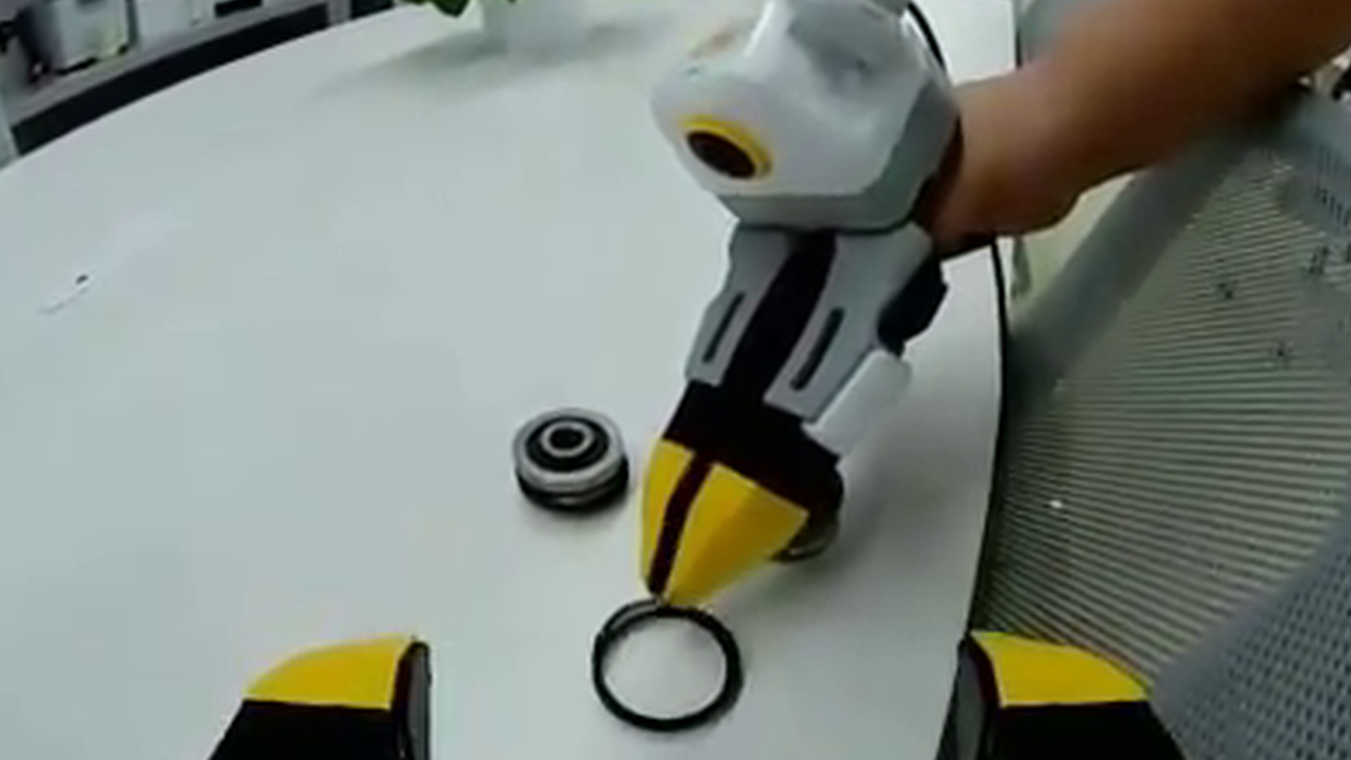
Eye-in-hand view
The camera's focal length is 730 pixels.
- What's the actual width across the small metal wheel @ 568,454?
a. 1.6 inches
b. 2.4 inches
c. 1.1 inches
- a. 1.6 inches
